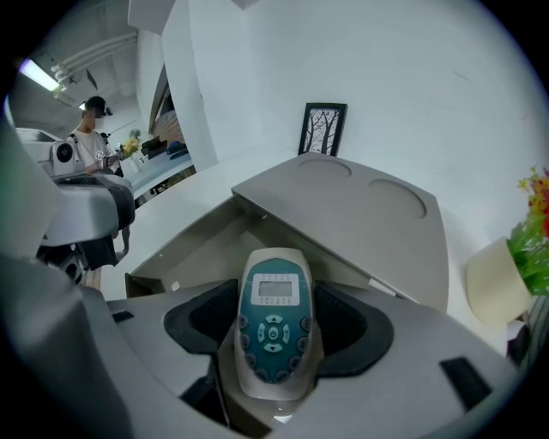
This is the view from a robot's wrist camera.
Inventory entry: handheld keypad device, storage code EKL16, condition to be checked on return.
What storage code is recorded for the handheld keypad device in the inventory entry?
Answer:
The recorded storage code is EKL16.
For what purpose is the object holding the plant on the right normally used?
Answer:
It is normally used to hold a growing or decorative plant.
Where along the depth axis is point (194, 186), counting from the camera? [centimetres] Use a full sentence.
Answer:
Point (194, 186) has a depth from the camera of 30.2 cm.
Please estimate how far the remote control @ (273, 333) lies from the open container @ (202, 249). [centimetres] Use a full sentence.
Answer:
Taking depth into account, the remote control @ (273, 333) and the open container @ (202, 249) are 14.4 cm apart.
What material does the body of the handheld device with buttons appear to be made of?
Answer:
Hard plastic
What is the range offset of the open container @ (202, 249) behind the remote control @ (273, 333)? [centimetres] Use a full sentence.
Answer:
Along the optical axis, the open container @ (202, 249) is offset behind the remote control @ (273, 333) by 9.7 cm.
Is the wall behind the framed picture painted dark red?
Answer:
No, it is not.
